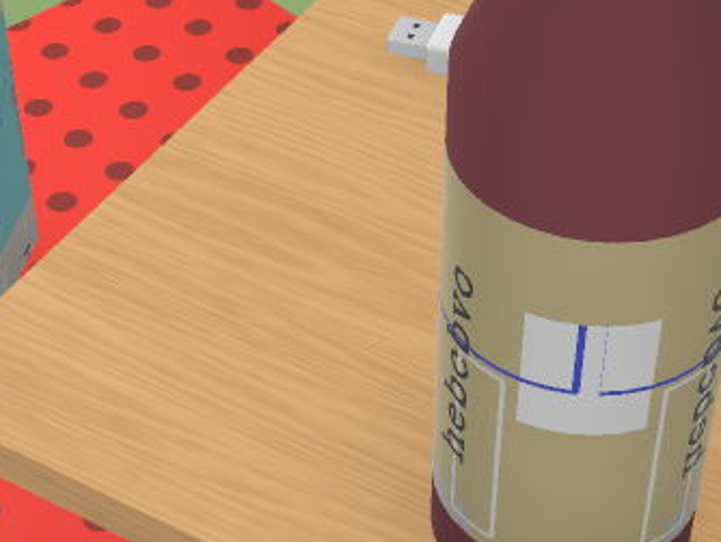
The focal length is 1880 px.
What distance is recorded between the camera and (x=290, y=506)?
397 mm

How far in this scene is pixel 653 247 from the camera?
1.018 feet

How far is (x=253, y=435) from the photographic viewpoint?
41.2 centimetres

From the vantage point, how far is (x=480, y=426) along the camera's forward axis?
350 millimetres

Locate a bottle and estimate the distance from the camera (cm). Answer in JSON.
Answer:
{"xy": [594, 210], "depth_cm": 30.5}

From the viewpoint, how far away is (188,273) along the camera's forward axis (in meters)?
0.452

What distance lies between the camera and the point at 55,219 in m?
0.797

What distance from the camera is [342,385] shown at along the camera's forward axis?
0.424 m
